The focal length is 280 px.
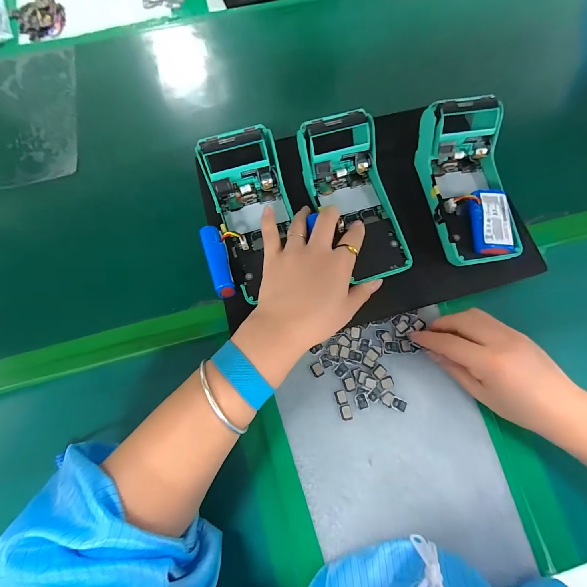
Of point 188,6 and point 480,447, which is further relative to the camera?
point 188,6

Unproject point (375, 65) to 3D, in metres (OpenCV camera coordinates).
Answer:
(0.226, -0.627, 0.781)

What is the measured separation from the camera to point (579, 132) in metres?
1.120

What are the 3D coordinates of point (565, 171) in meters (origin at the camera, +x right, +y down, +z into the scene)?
(1.201, -0.539, 1.223)

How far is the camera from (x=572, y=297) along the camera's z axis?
0.814 metres

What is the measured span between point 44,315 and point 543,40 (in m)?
1.664

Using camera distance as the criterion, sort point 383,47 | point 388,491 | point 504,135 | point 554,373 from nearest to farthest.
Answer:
point 554,373
point 388,491
point 383,47
point 504,135

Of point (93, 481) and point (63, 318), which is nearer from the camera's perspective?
point (93, 481)

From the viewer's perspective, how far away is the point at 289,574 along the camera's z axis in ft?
0.803

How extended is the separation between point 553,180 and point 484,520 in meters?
1.632

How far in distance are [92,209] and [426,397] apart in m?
0.601

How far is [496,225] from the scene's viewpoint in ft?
0.907

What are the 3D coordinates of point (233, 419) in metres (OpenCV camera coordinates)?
(-0.044, 0.094, 0.214)

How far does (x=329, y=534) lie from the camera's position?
0.253m

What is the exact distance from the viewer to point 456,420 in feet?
0.911

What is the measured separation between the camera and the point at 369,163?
0.307 metres

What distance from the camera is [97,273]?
0.517 meters

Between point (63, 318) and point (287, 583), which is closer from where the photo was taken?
point (287, 583)

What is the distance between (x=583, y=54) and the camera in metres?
0.977

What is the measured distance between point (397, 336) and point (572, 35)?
142.7 centimetres

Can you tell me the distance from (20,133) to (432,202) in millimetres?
521

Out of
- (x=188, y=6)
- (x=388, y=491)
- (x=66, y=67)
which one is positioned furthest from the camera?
(x=188, y=6)

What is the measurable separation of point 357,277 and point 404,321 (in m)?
0.078
